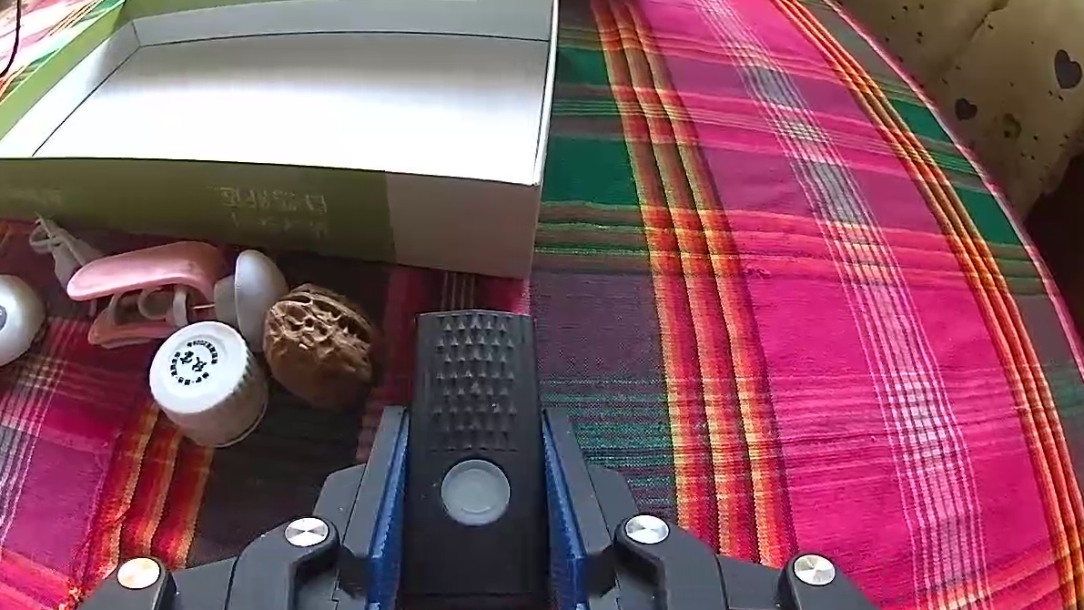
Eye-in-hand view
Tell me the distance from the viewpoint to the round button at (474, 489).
About 101 mm.
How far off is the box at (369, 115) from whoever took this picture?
About 208 mm.
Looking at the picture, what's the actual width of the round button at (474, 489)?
About 13 mm.
